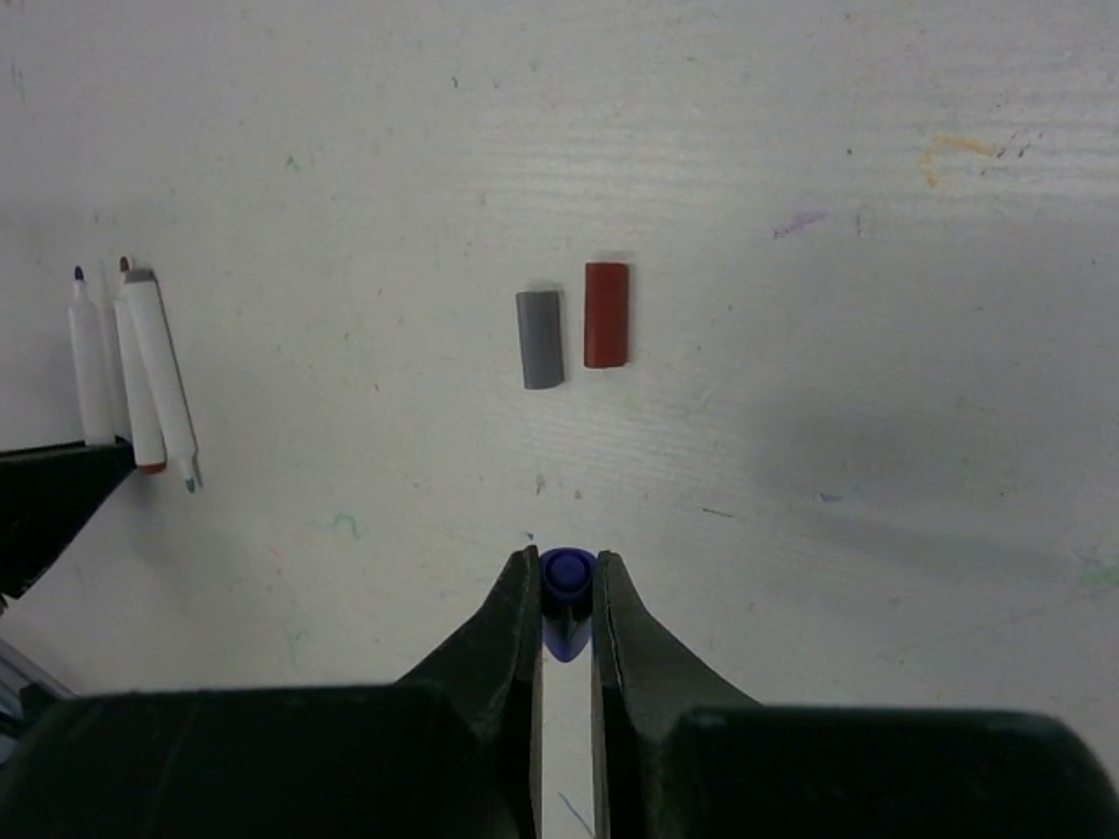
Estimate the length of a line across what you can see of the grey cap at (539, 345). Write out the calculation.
Actual span ≈ 3.0 cm
Endpoints: (537, 290), (542, 388)
Apparent span = √((542 - 537)² + (388 - 290)²) = 98 px
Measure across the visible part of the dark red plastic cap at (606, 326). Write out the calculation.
Actual span ≈ 3.0 cm
Endpoints: (606, 263), (606, 367)
Apparent span = 367 - 263 = 104 px
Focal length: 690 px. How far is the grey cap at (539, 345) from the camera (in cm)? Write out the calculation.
Distance = focal length · actual span / apparent span = 690 · 3.0 / 98 = 21.1 cm
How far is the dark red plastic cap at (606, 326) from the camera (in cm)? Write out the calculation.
Distance = focal length · actual span / apparent span = 690 · 3.0 / 104 = 19.9 cm
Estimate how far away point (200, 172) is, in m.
0.29
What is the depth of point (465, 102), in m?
0.22
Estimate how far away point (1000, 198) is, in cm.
14.9
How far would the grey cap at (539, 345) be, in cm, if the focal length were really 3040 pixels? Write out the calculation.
Distance = focal length · actual span / apparent span = 3040 · 3.0 / 98 = 93.1 cm
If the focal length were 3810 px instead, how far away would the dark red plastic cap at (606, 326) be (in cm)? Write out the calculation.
Distance = focal length · actual span / apparent span = 3810 · 3.0 / 104 = 109.9 cm
